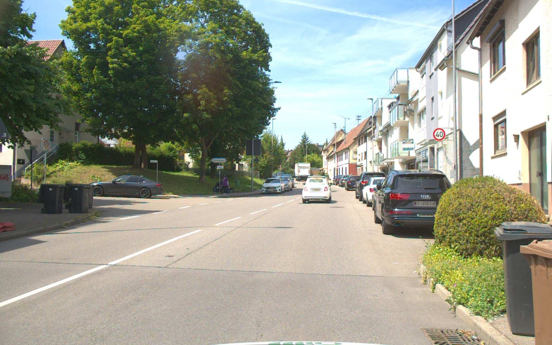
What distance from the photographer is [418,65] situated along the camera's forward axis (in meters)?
31.9

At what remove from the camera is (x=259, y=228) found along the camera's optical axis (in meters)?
13.6

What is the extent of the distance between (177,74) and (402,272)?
107 feet

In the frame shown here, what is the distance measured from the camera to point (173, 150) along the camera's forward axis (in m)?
55.7

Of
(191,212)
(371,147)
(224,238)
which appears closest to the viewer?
(224,238)

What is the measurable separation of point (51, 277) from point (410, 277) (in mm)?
5419

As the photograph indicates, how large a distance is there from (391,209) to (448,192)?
4.92m

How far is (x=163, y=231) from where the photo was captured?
12845mm

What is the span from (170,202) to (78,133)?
1946 centimetres

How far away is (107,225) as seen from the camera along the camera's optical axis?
47.5 ft

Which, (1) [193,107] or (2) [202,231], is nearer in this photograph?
(2) [202,231]

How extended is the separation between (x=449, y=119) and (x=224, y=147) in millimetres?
30967

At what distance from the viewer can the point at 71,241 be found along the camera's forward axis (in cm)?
1065

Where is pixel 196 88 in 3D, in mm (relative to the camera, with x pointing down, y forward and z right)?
(-6276, 37821, -6849)

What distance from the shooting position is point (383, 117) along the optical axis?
49.8 m

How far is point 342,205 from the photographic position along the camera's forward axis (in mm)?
23818

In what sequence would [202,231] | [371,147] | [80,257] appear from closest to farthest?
[80,257] < [202,231] < [371,147]

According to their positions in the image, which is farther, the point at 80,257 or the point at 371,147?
the point at 371,147

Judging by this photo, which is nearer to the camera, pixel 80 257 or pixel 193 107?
pixel 80 257

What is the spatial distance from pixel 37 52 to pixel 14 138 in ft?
21.8

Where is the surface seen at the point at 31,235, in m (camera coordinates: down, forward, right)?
(1.59, 11.72, -6.28)

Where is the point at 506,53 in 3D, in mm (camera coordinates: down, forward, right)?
(-3692, 15478, 7523)

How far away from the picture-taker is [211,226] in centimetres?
1409
